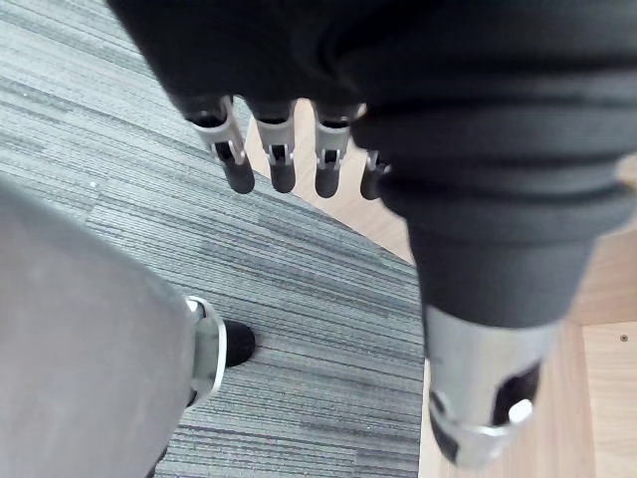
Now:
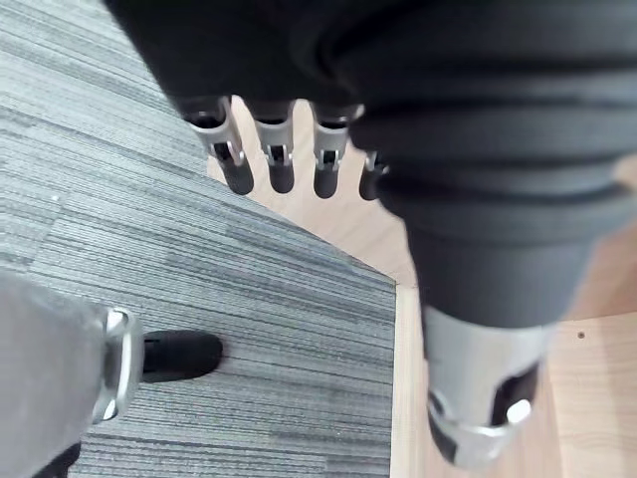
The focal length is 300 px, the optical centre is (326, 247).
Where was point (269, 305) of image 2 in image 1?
[300, 296]
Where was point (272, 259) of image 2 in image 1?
[303, 250]
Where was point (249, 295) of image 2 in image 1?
[280, 285]
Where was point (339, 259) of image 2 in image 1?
[370, 251]
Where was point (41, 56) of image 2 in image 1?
[76, 39]
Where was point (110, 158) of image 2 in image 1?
[146, 145]
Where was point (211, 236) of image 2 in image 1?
[244, 225]
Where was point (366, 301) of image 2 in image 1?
[397, 295]
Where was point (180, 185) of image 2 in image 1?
[214, 173]
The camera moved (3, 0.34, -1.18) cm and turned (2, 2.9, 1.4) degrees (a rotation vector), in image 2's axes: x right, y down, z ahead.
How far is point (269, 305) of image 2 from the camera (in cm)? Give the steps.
Match in image 1: (300, 296)
Lens distortion: small
With the camera's turn undone = (300, 296) rotated by (-2, -2.9, -1.4) degrees = (286, 308)
Disparity in x = 286 - 269 = 17 px
Pixels from centre = 286 - 326 = -40 px
Depth = (focal length × move right - pixels from centre × move ahead) / disparity = (300 × 3 - (-40) × (-1.18)) / 17 = (900 - 47.2) / 17 = 852.8 / 17 = 50.2 cm
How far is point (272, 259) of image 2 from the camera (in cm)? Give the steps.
Match in image 1: (303, 250)
Lens distortion: small
With the camera's turn undone = (303, 250) rotated by (-2, -2.9, -1.4) degrees = (288, 261)
Disparity in x = 288 - 272 = 16 px
Pixels from centre = 288 - 326 = -38 px
Depth = (focal length × move right - pixels from centre × move ahead) / disparity = (300 × 3 - (-38) × (-1.18)) / 16 = (900 - 44.84) / 16 = 855.16 / 16 = 53.4 cm
